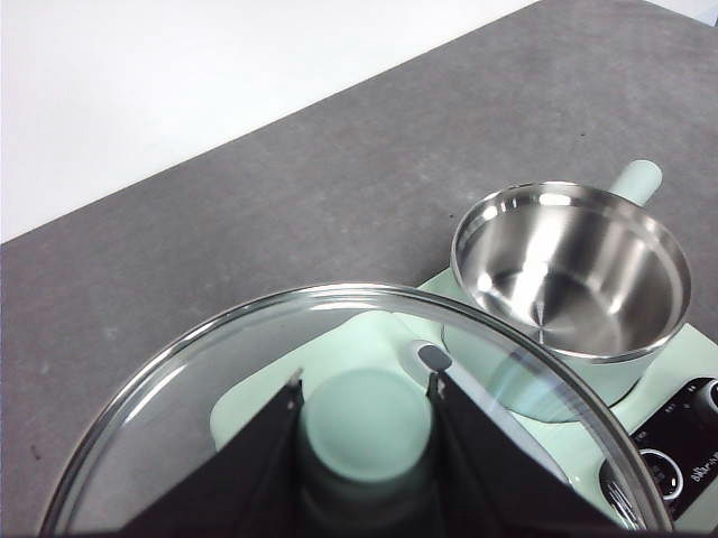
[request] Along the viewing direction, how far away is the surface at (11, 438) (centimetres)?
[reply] Its depth is about 43.7 cm.
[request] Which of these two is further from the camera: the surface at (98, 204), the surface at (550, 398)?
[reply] the surface at (98, 204)
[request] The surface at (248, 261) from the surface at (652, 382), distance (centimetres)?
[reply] 39.1 cm
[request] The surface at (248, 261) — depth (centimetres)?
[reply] Roughly 54.9 cm.
